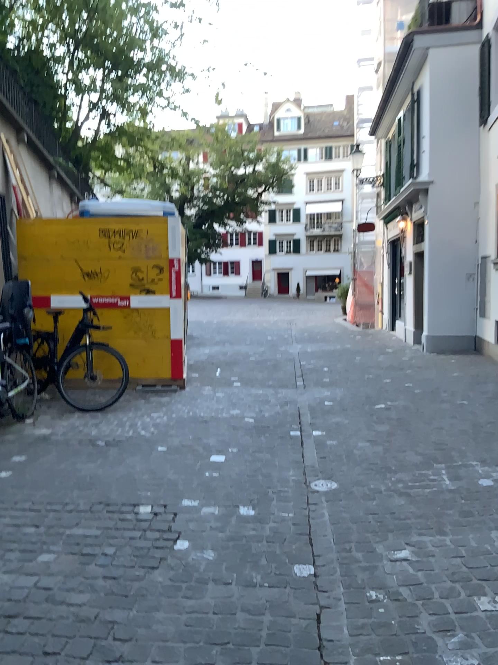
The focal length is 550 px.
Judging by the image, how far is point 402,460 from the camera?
3.81 metres

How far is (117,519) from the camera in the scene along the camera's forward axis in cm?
295

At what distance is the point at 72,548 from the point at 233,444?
5.91 ft

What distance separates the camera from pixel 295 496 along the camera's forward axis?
10.8 feet

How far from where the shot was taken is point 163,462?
3.85 meters

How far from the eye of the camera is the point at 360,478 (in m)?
3.53

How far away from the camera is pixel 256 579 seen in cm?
239

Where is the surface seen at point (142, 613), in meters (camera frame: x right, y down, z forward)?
(-0.41, 1.12, 2.15)

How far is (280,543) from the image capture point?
8.88 feet

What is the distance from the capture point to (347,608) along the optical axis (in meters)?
2.19

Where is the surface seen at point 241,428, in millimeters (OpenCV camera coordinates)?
(-57, 879, 4691)

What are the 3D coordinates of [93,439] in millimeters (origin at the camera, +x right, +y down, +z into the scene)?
(-1221, 898, 4355)

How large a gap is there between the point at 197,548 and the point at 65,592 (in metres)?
0.64

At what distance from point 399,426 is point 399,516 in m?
1.72

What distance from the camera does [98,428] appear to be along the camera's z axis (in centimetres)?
466

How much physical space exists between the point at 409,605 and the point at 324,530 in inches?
28.3
